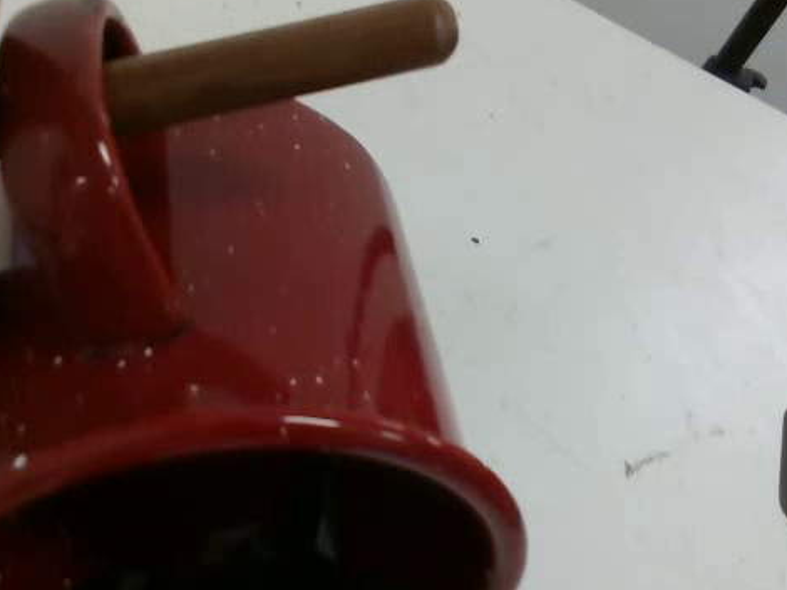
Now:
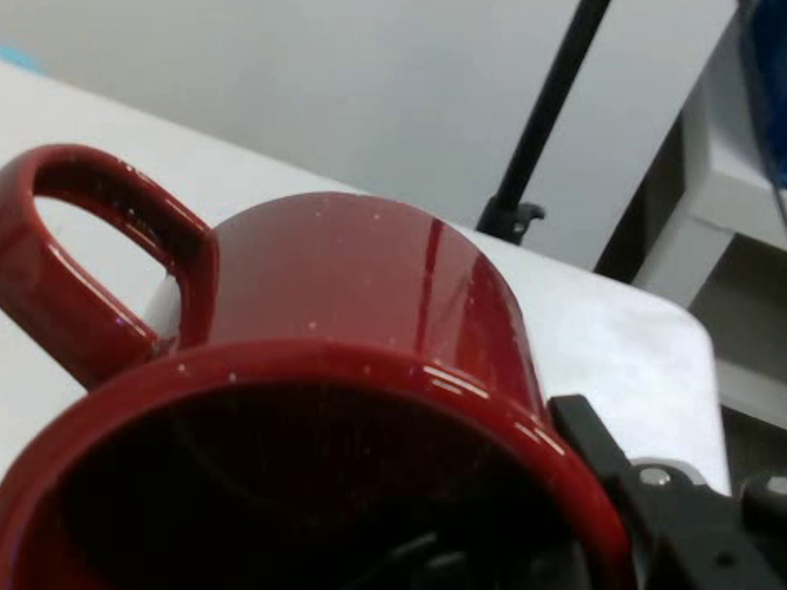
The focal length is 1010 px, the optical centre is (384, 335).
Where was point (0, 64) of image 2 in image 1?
out of view
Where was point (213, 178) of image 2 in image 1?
out of view
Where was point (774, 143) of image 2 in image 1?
out of view
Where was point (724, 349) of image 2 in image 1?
out of view
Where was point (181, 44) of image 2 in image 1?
out of view
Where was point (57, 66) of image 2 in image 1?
out of view
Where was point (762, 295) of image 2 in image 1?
out of view
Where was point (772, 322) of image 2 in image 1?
out of view
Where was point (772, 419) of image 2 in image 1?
out of view
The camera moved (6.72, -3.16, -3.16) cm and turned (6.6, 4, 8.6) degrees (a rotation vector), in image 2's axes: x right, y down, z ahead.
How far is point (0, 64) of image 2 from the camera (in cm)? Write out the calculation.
Same point in image 1: out of view, so can't triangulate
Estimated depth ≈ 55.3 cm
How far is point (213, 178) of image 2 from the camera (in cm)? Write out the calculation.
Same point in image 1: out of view, so can't triangulate
Estimated depth ≈ 53.7 cm
